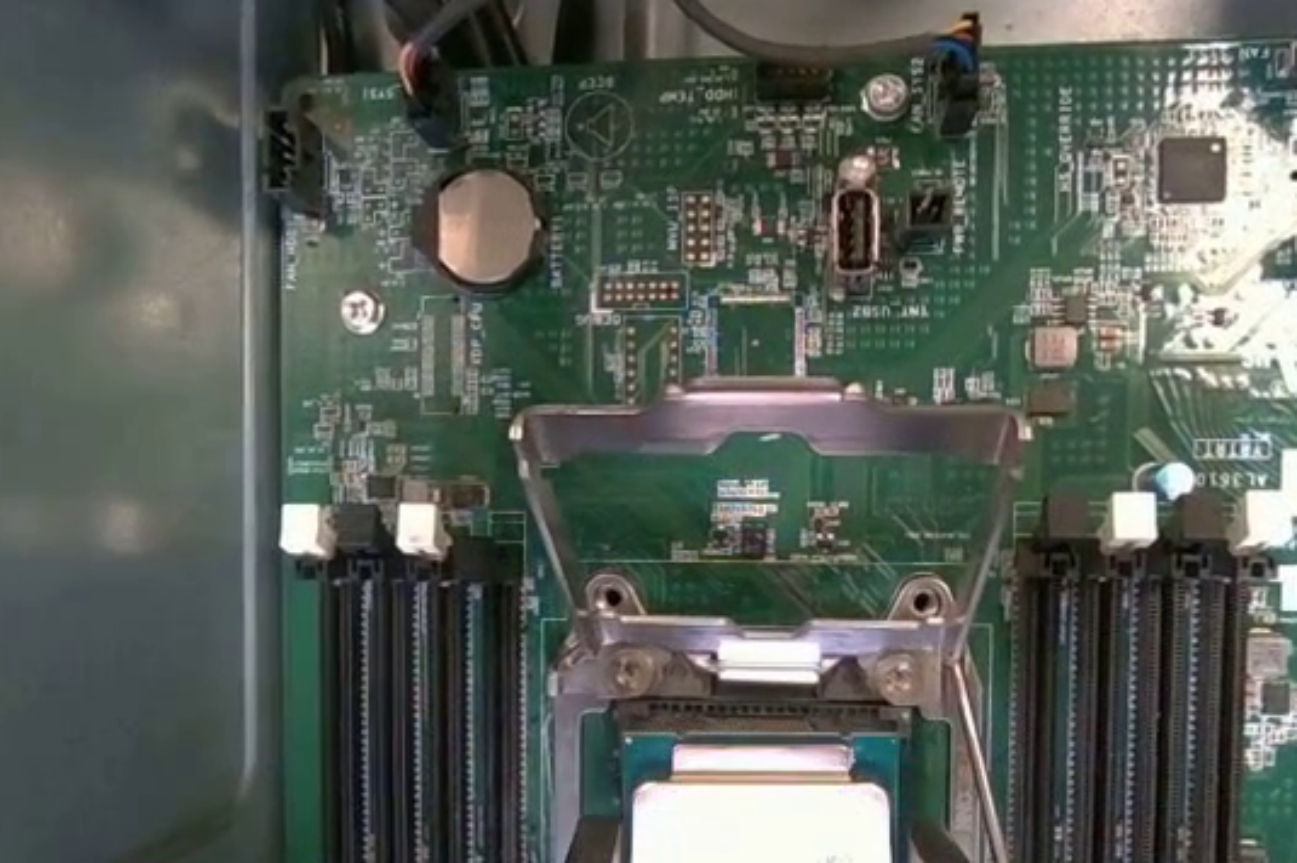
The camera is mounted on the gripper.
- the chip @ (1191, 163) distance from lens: 15.9 cm
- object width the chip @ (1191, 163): 1.2 cm
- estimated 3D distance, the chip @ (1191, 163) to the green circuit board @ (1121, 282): 2.3 cm
